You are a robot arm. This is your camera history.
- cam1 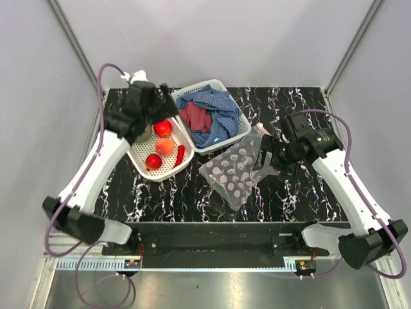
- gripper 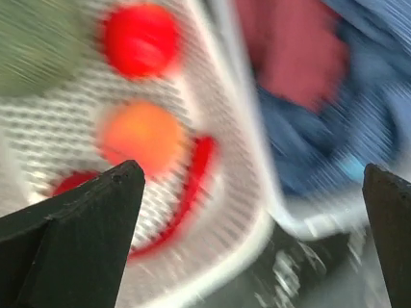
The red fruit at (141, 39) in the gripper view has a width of 0.08 metres.
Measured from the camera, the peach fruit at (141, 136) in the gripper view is 0.35 metres away.
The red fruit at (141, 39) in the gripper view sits 0.35 metres from the camera.
